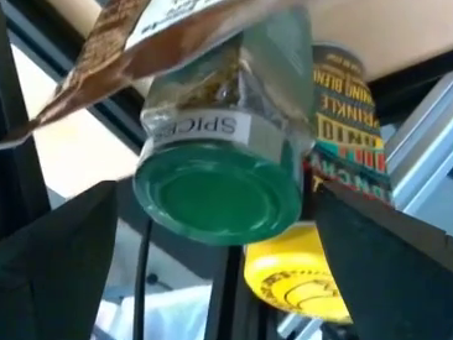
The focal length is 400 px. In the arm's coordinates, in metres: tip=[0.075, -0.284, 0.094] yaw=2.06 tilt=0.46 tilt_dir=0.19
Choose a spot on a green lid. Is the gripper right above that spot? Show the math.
Green lid: pixel (215, 192)
Going straight down, the gripper lands at: (205, 199)
Offset right in the image ≈ 0.002 m
Offset up in the image ≈ 0.007 m
Image right, in the arm's axes = (cos(yaw), sin(yaw)) = (cos(2.06), sin(2.06)) = (-0.470, 0.883)
Image up, in the arm's axes = (-sin(yaw), cos(yaw)) = (-0.883, -0.470)
Move = offset right × image right + offset up × image up = 0.002 × (-0.470, 0.883) + 0.007 × (-0.883, -0.470) = (-0.007, -0.002) m
Target = tip + move = (0.075, -0.284) + (-0.007, -0.002) = (0.068, -0.286) m
Length of the move = √((-0.007)² + (-0.002)²) = 0.007 m
Lined up (within 0.02 m)? 0.007 < 0.02, so yes
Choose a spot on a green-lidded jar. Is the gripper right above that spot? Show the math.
Green-lidded jar: pixel (229, 105)
Going straight down, the gripper lands at: (205, 199)
Offset right in the image ≈ 0.003 m
Offset up in the image ≈ 0.023 m
Image right, in the arm's axes = (cos(yaw), sin(yaw)) = (cos(2.06), sin(2.06)) = (-0.470, 0.883)
Image up, in the arm's axes = (-sin(yaw), cos(yaw)) = (-0.883, -0.470)
Move = offset right × image right + offset up × image up = 0.003 × (-0.470, 0.883) + 0.023 × (-0.883, -0.470) = (-0.022, -0.008) m
Target = tip + move = (0.075, -0.284) + (-0.022, -0.008) = (0.053, -0.292) m
Length of the move = √((-0.022)² + (-0.008)²) = 0.023 m
Lined up (within 0.02 m)? 0.023 ≥ 0.02, so no
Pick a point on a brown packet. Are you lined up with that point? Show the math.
Brown packet: pixel (162, 21)
Going straight down, the gripper lands at: (205, 199)
Offset right in the image ≈ -0.013 m
Offset up in the image ≈ 0.050 m
Image right, in the arm's axes = (cos(yaw), sin(yaw)) = (cos(2.06), sin(2.06)) = (-0.470, 0.883)
Image up, in the arm's axes = (-sin(yaw), cos(yaw)) = (-0.883, -0.470)
Move = offset right × image right + offset up × image up = -0.013 × (-0.470, 0.883) + 0.050 × (-0.883, -0.470) = (-0.038, -0.035) m
Target = tip + move = (0.075, -0.284) + (-0.038, -0.035) = (0.037, -0.319) m
Length of the move = √((-0.038)² + (-0.035)²) = 0.052 m
Lined up (within 0.02 m)? 0.052 ≥ 0.02, so no
